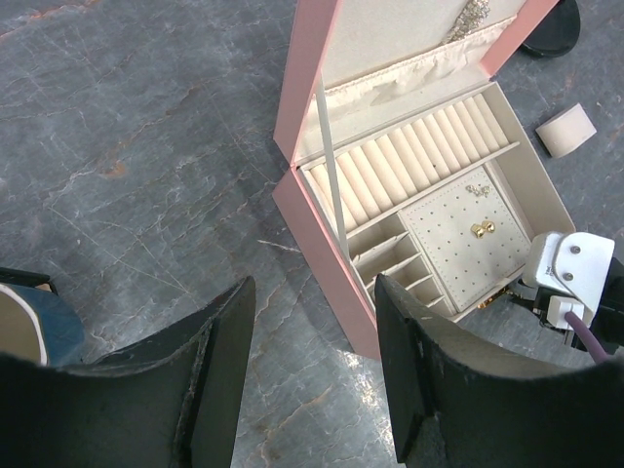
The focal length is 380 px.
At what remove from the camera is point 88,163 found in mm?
319

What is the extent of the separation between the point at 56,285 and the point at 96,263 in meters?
0.032

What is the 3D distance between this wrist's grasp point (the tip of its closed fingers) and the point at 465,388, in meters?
0.095

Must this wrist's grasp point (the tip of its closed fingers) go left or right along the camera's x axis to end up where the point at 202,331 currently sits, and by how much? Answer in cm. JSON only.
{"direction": "left", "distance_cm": 2.5}

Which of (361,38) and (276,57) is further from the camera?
(276,57)

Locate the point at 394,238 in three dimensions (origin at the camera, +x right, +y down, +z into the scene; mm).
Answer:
(62, 2, 309)

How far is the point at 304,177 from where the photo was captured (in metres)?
0.286

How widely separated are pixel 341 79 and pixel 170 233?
0.627 feet

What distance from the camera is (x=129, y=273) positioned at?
31.5cm

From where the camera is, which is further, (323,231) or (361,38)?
(323,231)

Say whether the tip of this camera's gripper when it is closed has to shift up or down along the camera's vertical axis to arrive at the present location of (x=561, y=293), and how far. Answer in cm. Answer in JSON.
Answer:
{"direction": "down", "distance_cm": 2.3}

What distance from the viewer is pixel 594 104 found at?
0.531m

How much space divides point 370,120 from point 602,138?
40.8 cm

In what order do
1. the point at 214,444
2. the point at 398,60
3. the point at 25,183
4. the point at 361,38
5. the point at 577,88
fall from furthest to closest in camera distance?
the point at 577,88 → the point at 25,183 → the point at 398,60 → the point at 361,38 → the point at 214,444

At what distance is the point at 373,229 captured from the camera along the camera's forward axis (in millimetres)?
339

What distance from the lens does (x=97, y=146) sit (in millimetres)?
323

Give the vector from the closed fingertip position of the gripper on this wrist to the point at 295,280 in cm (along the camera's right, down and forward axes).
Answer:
(-1.9, 2.3, 20.8)

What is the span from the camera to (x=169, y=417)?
64 millimetres

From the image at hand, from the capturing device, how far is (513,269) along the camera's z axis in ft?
1.102

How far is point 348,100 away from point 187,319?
0.715ft

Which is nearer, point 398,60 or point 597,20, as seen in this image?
point 398,60

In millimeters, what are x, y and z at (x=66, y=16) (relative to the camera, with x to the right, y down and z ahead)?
(-221, -193, 333)

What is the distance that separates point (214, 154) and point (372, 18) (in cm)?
19.2

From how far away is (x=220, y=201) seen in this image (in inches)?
13.70

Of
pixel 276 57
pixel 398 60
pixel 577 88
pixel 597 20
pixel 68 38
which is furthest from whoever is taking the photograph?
pixel 597 20

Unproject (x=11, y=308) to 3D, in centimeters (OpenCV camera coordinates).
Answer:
(-22.0, 5.2, 27.1)

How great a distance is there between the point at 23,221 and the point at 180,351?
302mm
